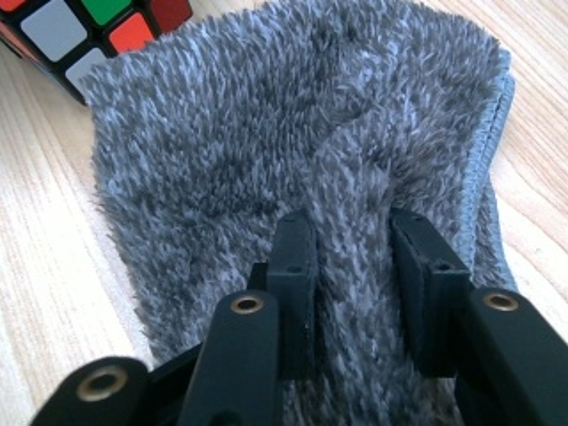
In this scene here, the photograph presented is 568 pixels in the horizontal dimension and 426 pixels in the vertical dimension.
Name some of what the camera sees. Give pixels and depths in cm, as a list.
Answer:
- tabletop (22, 293): 12.1 cm
- fuzzy grey cloth (297, 151): 10.0 cm
- cube (75, 34): 13.0 cm

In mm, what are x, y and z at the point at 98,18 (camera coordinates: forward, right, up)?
(132, -61, 64)

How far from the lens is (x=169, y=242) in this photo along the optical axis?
0.090 metres

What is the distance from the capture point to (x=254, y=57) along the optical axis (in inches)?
3.66

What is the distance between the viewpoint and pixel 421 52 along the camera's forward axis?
9.5cm

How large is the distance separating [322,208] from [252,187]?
2.2cm

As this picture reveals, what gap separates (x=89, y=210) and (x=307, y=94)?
0.268 ft

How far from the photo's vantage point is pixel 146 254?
0.089 meters

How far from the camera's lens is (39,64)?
0.135 metres

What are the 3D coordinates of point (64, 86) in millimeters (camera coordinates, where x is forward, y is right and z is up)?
(140, -75, 44)

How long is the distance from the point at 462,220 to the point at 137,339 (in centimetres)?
9.7

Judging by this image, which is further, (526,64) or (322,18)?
(526,64)

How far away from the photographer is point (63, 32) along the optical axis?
0.127 meters

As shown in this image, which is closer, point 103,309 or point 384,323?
point 384,323

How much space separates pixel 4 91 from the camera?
0.149 metres

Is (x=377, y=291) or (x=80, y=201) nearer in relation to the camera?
(x=377, y=291)

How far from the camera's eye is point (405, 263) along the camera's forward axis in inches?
2.95

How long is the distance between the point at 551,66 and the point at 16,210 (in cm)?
21.4
